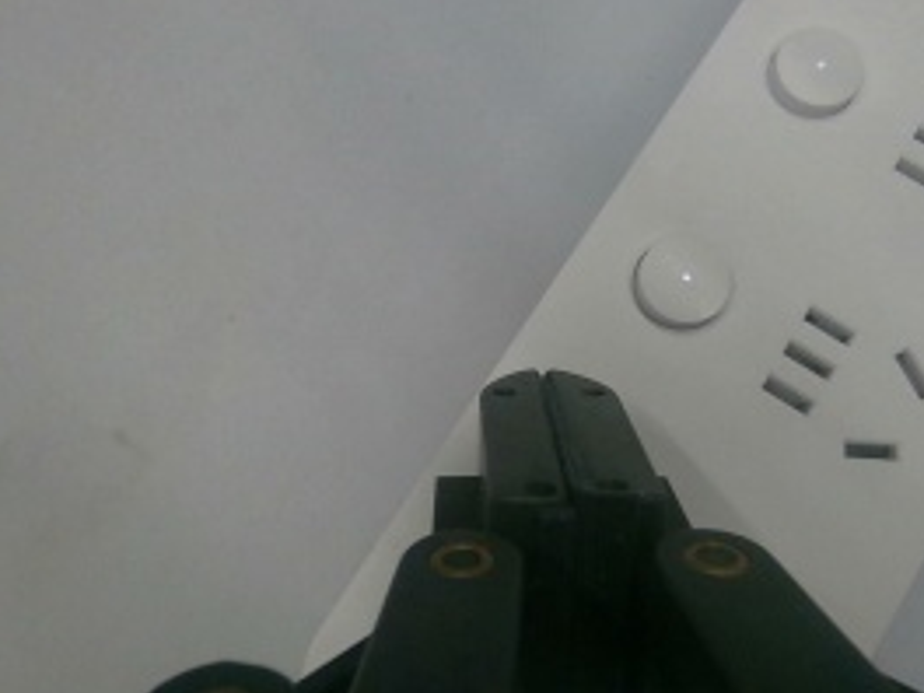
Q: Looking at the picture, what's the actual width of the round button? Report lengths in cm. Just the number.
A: 1.5
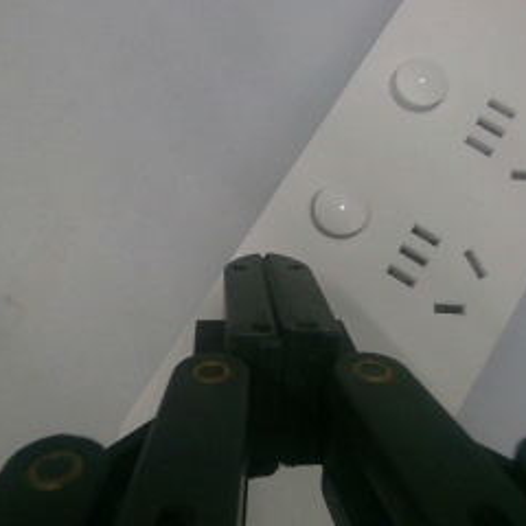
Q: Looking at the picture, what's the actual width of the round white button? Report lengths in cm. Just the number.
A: 1.5
